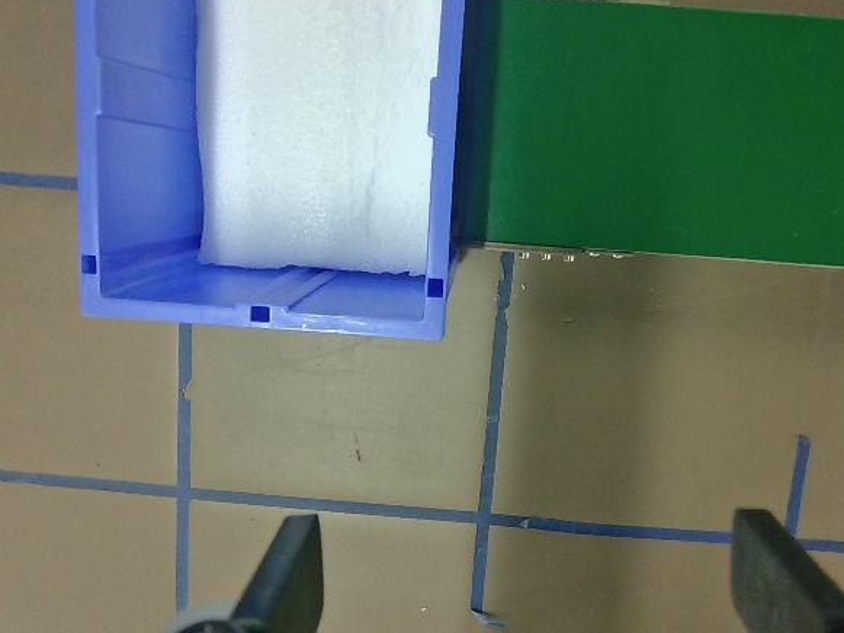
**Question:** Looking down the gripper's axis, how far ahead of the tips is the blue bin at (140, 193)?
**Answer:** 249mm forward.

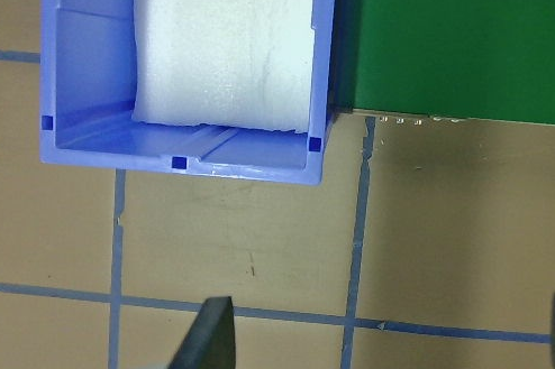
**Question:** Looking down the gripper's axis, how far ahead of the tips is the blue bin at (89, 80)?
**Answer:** 252mm forward.

